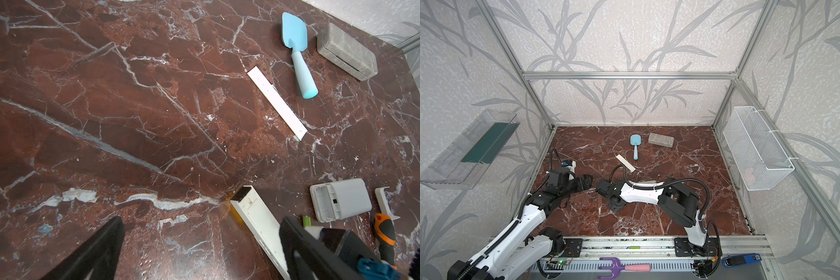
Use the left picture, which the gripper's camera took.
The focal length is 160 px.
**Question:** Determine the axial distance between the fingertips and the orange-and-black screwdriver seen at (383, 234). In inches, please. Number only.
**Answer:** 4.5

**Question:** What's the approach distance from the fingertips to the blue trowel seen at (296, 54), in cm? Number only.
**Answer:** 31.3

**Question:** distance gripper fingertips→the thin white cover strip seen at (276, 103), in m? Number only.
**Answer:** 0.272

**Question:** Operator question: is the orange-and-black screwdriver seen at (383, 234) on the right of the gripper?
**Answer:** Yes.

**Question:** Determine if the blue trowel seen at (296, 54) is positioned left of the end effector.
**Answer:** No.

